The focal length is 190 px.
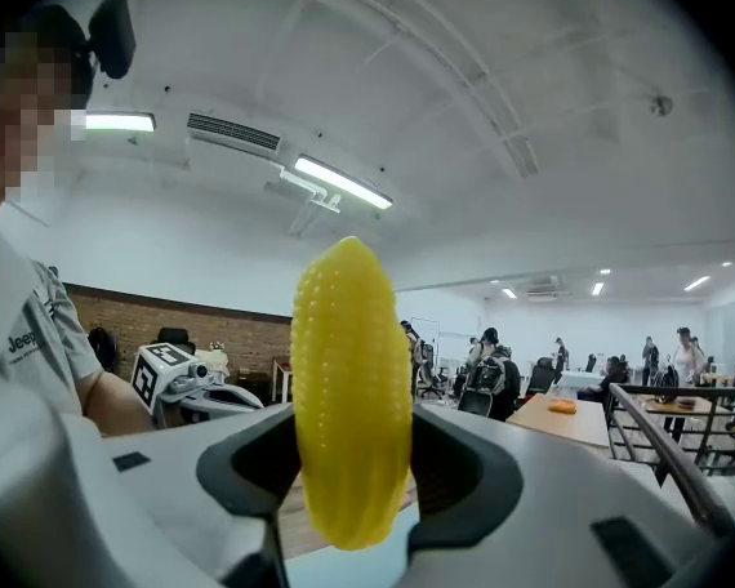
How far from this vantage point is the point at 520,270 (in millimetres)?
1905

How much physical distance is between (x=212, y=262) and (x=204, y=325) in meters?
0.883

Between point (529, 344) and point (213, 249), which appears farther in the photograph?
point (529, 344)

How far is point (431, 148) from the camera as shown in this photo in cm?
194.3

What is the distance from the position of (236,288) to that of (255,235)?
2.790 feet

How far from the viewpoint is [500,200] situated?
7.048ft

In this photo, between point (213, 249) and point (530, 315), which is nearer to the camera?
point (213, 249)

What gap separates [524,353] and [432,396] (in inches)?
148.10

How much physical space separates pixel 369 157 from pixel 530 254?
2193mm

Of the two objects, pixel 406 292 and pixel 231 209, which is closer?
pixel 231 209

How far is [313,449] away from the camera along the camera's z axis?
0.057 m

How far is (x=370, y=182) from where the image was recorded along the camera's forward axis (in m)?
2.501

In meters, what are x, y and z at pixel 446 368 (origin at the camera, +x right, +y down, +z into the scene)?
(1.833, 1.684, 4.108)

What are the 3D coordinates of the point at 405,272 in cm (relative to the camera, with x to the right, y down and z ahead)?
(66.8, -37.6, 338.1)

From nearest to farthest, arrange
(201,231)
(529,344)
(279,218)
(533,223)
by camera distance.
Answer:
(533,223) < (201,231) < (279,218) < (529,344)

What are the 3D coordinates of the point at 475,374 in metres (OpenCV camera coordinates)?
(1.077, 0.787, 1.703)

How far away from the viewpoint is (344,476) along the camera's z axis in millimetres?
54

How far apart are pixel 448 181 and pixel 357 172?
1222mm

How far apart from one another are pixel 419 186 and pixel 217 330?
3485 mm

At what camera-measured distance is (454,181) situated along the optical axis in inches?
92.83

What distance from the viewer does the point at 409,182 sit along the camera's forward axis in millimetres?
2489

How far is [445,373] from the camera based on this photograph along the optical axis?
4.054 meters

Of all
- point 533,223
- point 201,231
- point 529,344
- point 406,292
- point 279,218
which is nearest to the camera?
point 533,223
